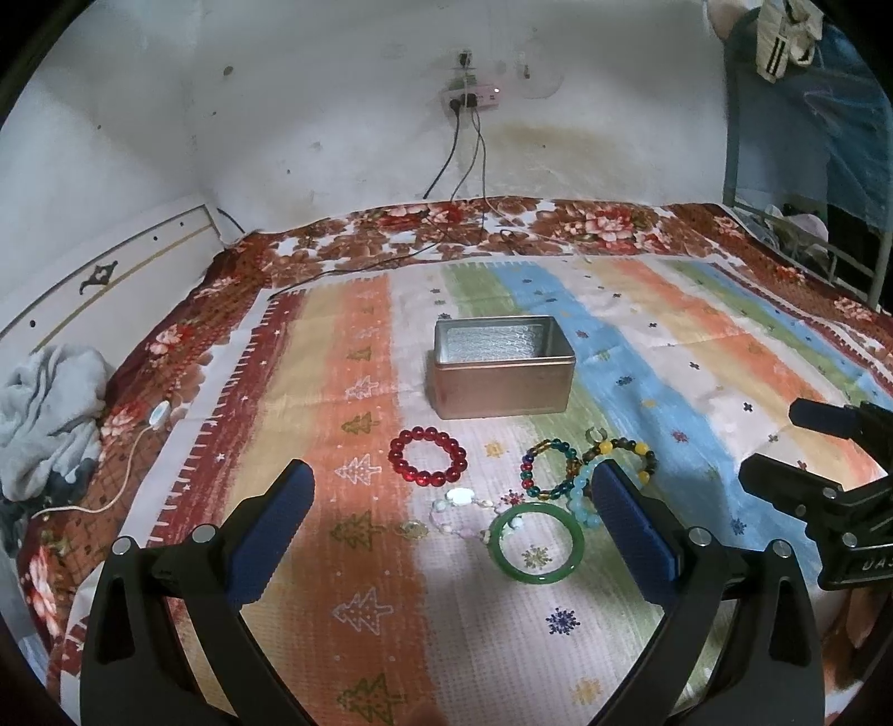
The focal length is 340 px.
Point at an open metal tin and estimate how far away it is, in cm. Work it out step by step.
Location: (503, 372)
Edge pixels: (429, 369), (575, 363)
Size in pixels = √((575 - 429)² + (369 - 363)²) = 146 px
Physical size ≈ 14.7 cm
Depth = focal length · physical size / size in pixels = 340 · 14.7 / 146 = 34.2 cm
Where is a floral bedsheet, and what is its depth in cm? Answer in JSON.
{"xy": [586, 224], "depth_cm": 96.1}
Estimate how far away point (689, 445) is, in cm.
28.6
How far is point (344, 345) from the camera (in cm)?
50.0
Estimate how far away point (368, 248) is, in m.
0.877
